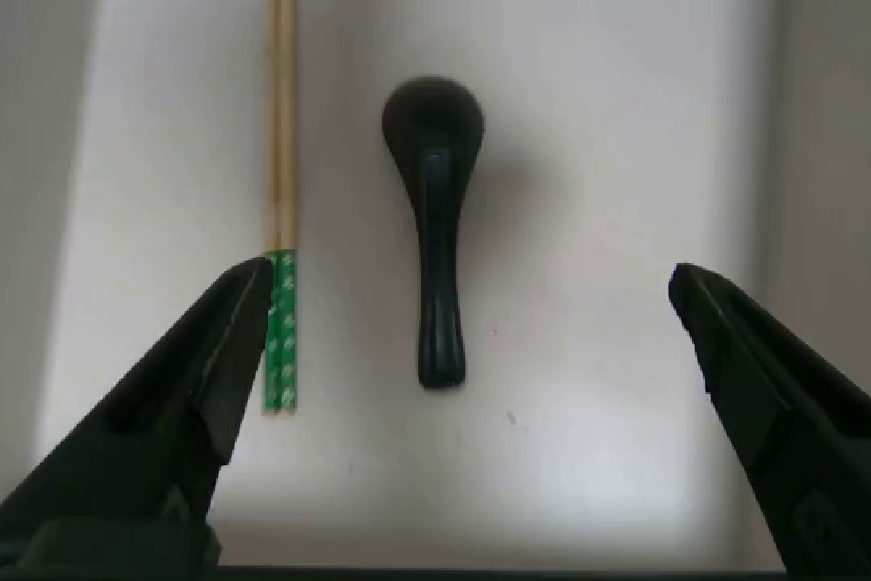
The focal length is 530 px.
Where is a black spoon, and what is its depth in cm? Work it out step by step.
Pixel: (436, 210)
Edge pixels: (433, 78), (433, 389)
Apparent size = 389 - 78 = 311 px
Actual size ≈ 14.7 cm
Distance from the camera = focal length × actual size / apparent size = 530 × 14.7 / 311 = 25.1 cm
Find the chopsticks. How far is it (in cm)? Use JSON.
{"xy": [284, 163], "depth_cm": 25.2}
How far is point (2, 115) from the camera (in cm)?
19.6
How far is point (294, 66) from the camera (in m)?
0.26
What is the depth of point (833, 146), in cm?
20.9
